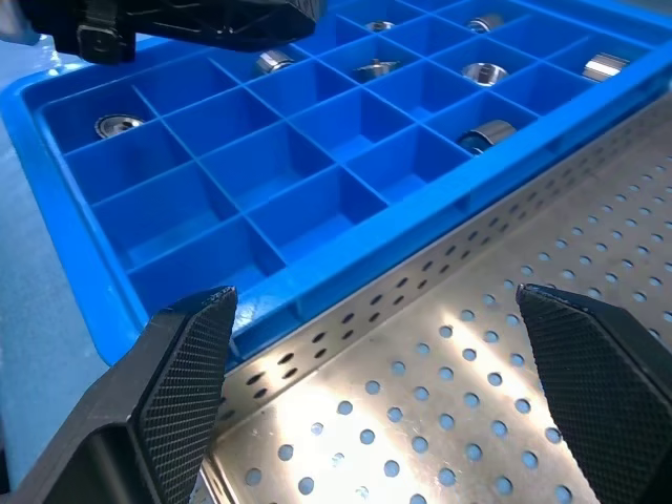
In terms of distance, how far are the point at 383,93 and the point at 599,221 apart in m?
0.159

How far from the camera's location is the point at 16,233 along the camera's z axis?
0.249 m

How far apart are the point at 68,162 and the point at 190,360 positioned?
212 mm

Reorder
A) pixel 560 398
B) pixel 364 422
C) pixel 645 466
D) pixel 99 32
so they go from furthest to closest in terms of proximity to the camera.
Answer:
pixel 364 422 → pixel 99 32 → pixel 560 398 → pixel 645 466

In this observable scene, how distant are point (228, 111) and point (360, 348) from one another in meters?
0.176

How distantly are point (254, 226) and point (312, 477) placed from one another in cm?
11.0

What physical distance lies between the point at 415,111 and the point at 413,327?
0.573 ft

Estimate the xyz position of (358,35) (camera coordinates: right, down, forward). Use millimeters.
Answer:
(23, -174, 329)

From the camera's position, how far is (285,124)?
0.245 meters

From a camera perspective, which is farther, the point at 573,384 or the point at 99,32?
the point at 99,32

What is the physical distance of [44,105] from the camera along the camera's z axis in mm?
250

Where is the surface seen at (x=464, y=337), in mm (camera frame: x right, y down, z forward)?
(66, 42, 204)

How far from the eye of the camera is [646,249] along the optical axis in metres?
0.237

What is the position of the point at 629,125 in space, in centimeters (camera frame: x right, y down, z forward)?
(18.5, -7.9, 25.2)

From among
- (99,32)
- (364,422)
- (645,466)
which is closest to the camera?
(645,466)

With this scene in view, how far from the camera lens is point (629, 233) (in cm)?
24.3

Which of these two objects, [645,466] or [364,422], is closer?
[645,466]

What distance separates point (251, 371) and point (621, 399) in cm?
12.1

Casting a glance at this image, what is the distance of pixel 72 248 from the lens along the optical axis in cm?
16.0

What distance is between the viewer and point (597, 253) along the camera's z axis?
235 mm

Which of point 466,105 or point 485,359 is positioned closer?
point 485,359

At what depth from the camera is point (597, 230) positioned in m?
0.246

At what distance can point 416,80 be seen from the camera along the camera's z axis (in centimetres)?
29.6
